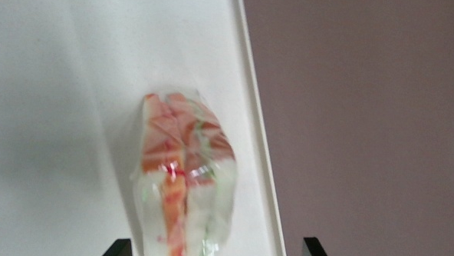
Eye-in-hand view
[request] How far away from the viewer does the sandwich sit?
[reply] Roughly 175 mm.
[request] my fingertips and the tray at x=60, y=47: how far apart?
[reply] Roughly 177 mm.
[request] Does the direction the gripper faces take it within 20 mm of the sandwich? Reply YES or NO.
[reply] NO.
